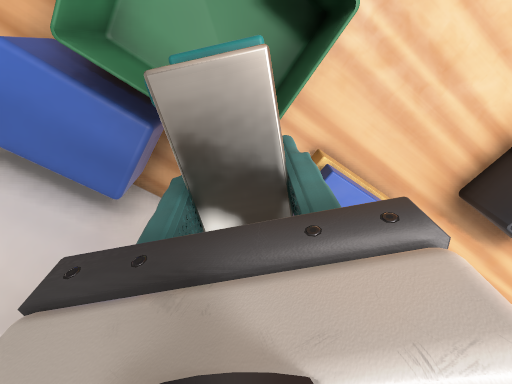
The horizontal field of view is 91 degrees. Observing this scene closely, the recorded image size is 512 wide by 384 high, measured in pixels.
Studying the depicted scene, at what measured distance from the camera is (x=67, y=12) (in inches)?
8.94

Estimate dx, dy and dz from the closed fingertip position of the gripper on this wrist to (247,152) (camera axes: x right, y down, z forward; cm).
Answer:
(0.5, 0.6, -7.0)

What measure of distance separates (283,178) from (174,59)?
0.335 ft

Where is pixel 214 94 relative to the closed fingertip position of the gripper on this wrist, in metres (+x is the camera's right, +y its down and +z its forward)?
(-0.008, -0.015, -0.083)

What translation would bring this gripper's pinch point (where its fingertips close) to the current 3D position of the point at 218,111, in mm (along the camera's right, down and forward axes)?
(-7, -10, -79)

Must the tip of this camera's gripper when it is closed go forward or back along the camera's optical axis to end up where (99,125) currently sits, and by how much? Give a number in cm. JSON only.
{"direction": "forward", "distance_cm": 9.1}

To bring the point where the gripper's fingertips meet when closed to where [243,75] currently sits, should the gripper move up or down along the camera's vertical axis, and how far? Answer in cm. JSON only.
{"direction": "up", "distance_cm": 2.2}

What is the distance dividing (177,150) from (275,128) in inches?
1.76

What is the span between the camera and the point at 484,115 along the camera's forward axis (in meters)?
0.377

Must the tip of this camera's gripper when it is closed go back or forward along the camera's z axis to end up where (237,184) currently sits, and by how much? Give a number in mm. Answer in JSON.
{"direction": "back", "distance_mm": 62}

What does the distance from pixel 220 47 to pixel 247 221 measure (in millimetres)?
104

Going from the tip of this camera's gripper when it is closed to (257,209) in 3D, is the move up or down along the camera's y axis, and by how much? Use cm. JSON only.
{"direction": "down", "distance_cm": 3.3}

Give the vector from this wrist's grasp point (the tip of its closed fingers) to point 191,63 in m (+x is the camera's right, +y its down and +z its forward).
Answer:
(-0.016, -0.025, -0.088)

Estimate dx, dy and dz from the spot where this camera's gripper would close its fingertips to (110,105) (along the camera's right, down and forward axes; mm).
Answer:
(-146, -68, 83)

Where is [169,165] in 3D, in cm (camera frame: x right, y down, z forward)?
(-13.7, -4.2, 39.9)

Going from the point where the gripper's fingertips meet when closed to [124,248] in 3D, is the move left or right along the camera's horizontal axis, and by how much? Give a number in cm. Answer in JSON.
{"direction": "left", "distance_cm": 3.3}

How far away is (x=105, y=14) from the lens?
283 mm

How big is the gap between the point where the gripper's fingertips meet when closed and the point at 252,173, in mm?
67

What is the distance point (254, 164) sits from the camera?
0.385 ft

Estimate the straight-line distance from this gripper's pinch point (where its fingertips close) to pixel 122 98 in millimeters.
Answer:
196
